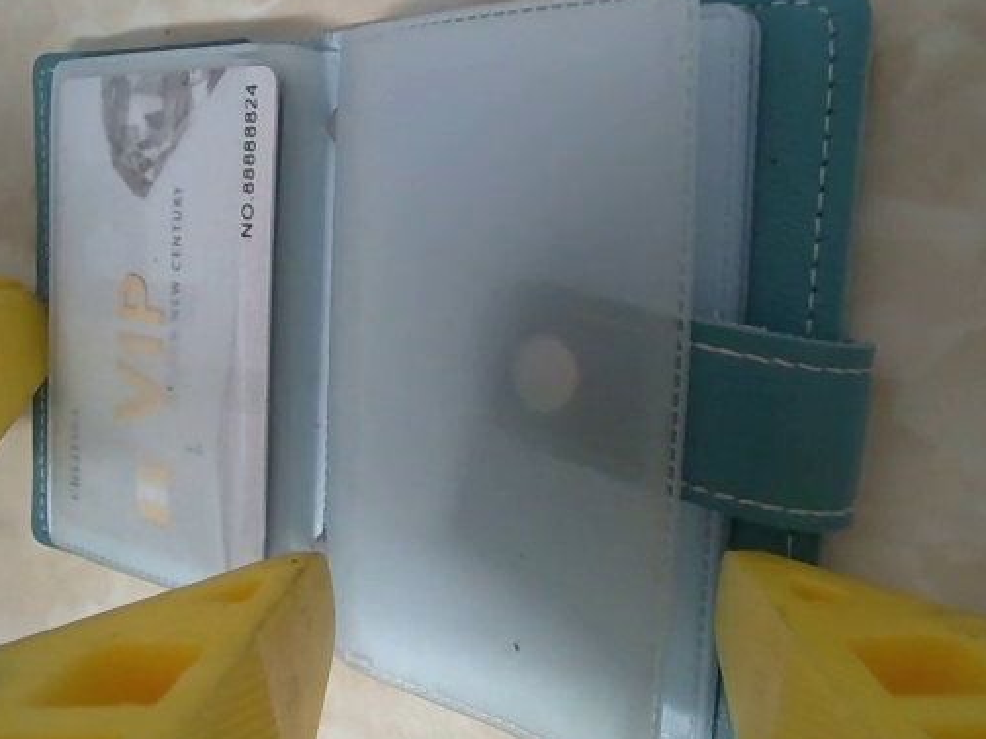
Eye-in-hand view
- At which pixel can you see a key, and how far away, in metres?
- I can't spot any key.
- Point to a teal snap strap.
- (775, 419)
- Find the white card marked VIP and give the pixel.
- (169, 331)
